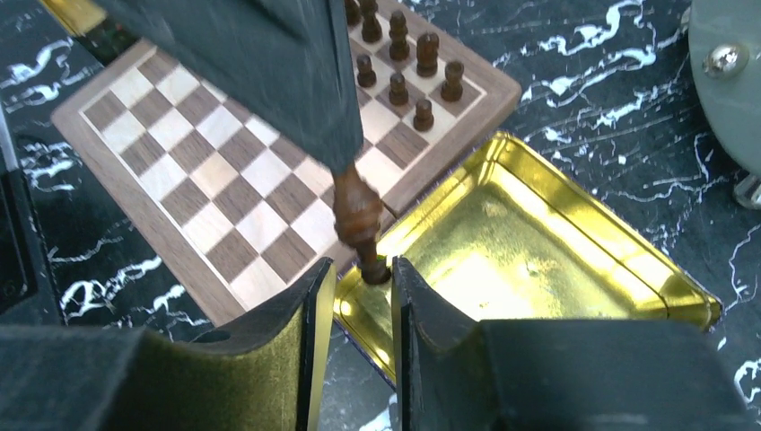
Tell me which way, left or right, the TCP should go for the gold tin located at (538, 260).
Right.
gripper to the board located at (183, 192): go left or go right?
Left.
How far must the jaws travel forward to reach the level of the board located at (183, 192)?
13.0cm.
Along the approach axis only, how far from the fingertips to the gold tin located at (538, 260)?
7.4cm.
